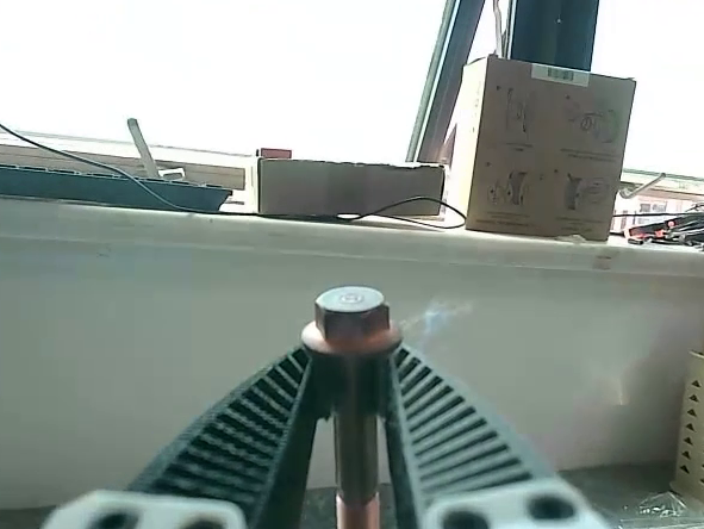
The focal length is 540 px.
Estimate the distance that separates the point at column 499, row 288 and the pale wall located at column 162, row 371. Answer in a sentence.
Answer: The actual distance between the point at column 499, row 288 and the pale wall located at column 162, row 371 is close to 341 millimeters.
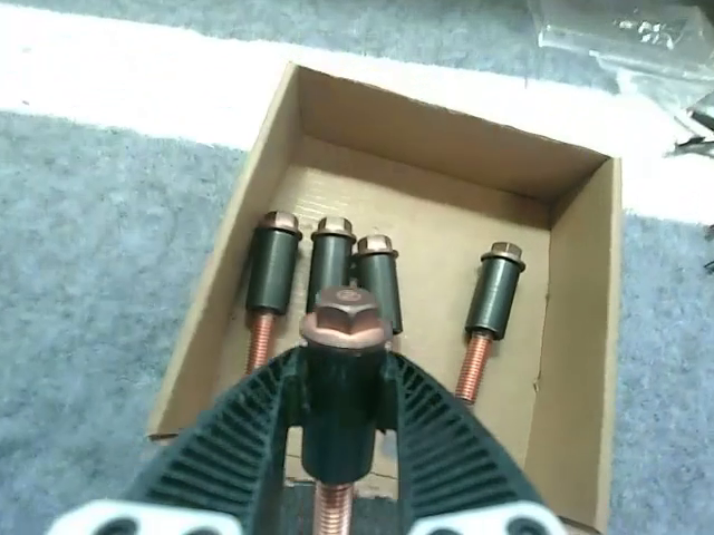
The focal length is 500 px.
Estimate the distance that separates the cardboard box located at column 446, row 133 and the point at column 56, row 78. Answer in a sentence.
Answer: The actual distance between the cardboard box located at column 446, row 133 and the point at column 56, row 78 is close to 189 millimeters.
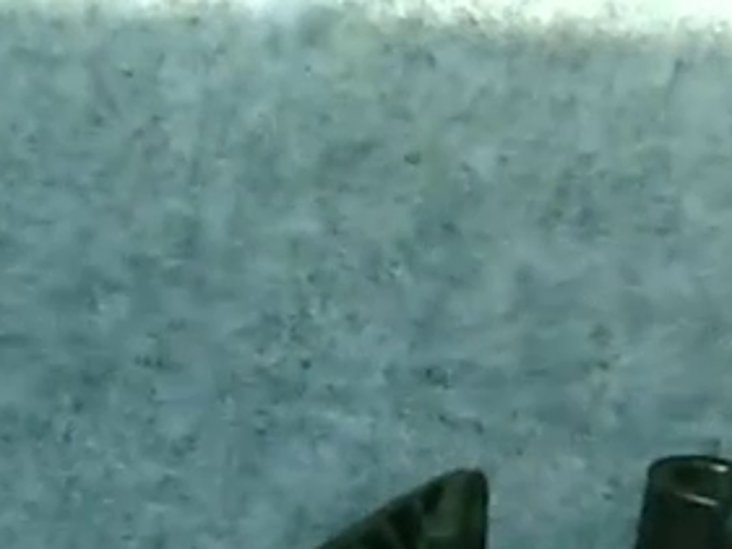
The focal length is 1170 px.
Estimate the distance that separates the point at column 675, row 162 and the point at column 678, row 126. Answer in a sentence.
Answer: The actual distance between the point at column 675, row 162 and the point at column 678, row 126 is close to 5 millimeters.
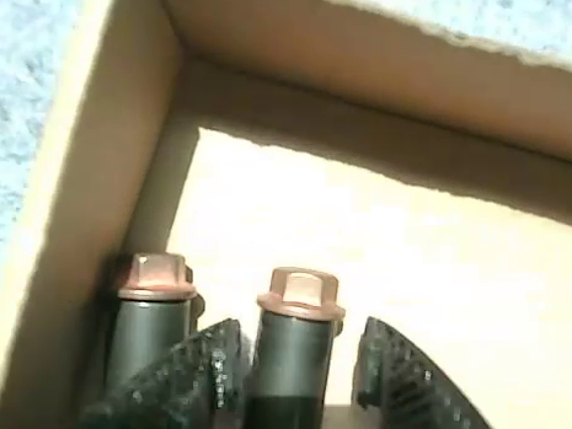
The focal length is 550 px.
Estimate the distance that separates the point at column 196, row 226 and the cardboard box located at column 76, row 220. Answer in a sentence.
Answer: The actual distance between the point at column 196, row 226 and the cardboard box located at column 76, row 220 is close to 43 millimeters.
